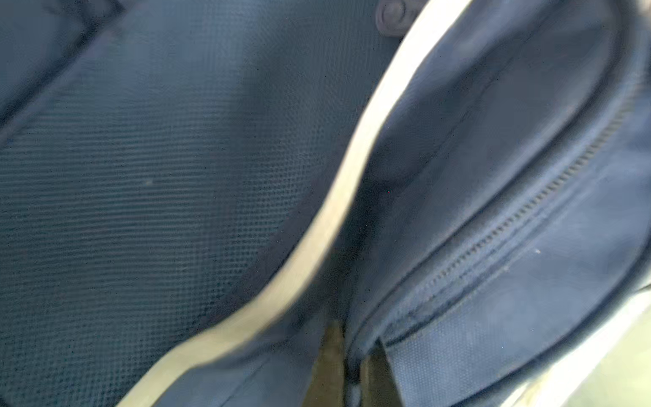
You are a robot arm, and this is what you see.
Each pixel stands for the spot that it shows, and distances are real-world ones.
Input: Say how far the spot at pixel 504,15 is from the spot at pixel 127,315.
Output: About 0.152 m
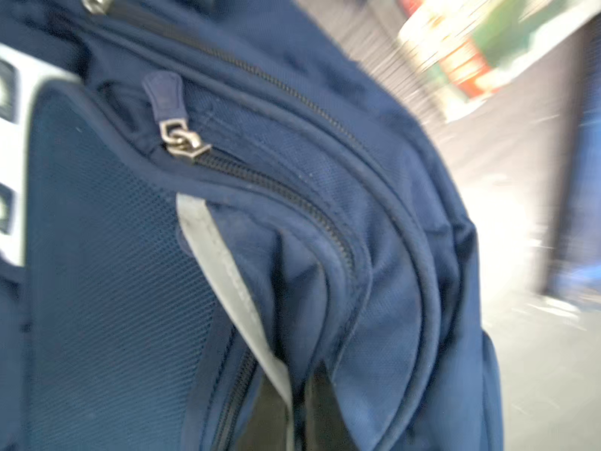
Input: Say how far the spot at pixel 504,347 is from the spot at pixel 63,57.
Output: About 0.299 m
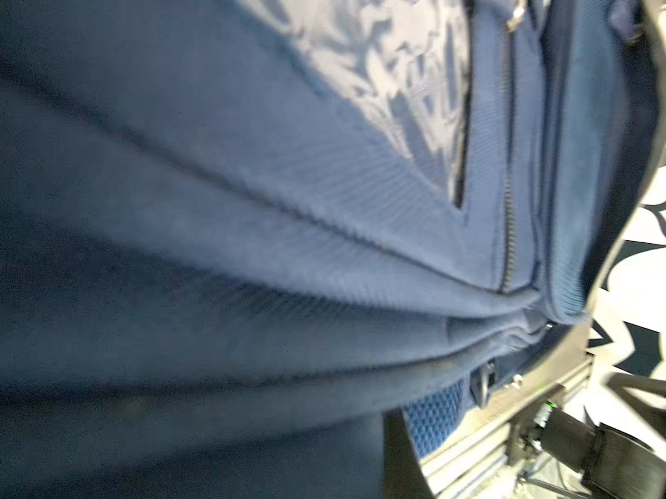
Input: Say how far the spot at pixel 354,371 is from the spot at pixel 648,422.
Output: About 0.306 m
